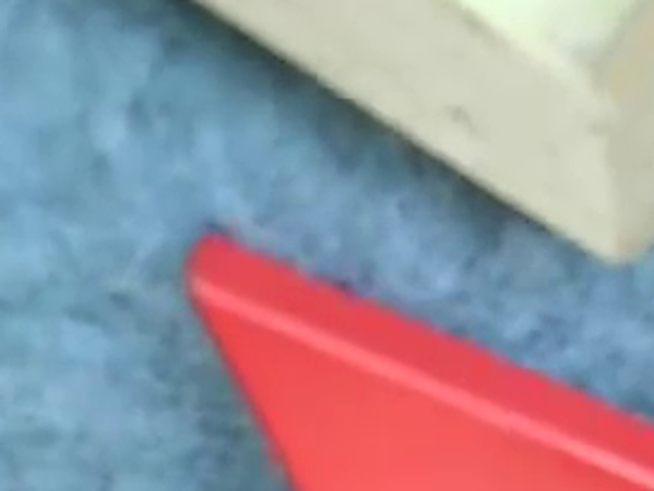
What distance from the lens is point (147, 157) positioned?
8.7cm

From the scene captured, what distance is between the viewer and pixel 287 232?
0.09 m

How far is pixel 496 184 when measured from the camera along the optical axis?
0.244 ft

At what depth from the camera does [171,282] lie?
93 mm

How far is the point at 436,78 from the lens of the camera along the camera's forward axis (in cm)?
7.2

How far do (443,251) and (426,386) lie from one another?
0.037 feet

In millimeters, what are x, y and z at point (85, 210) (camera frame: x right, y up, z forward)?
(-19, 3, 90)

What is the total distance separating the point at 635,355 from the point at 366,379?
0.95 inches

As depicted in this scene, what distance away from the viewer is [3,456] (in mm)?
105

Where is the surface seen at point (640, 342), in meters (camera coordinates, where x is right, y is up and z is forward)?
(0.027, -0.008, 0.090)

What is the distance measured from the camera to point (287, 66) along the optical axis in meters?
0.08

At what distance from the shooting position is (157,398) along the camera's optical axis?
10.0cm

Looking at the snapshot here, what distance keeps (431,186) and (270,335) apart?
0.056 ft

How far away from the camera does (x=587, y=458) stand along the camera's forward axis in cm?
8.7

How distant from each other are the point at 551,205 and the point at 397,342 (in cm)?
1.9

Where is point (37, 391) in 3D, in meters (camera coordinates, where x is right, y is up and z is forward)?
(-0.026, -0.013, 0.101)

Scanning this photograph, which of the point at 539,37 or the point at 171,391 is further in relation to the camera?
the point at 171,391
